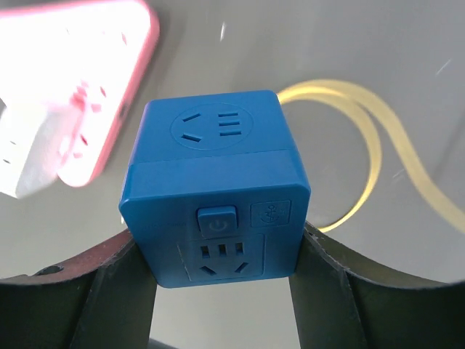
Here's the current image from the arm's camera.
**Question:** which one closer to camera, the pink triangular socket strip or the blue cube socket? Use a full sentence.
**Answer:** When the pink triangular socket strip and the blue cube socket are compared by distance to the camera, the closer is the blue cube socket.

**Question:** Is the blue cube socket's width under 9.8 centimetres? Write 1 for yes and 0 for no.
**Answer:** 1

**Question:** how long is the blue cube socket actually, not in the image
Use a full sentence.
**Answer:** Along its longest axis, the blue cube socket measures 7.8 centimetres.

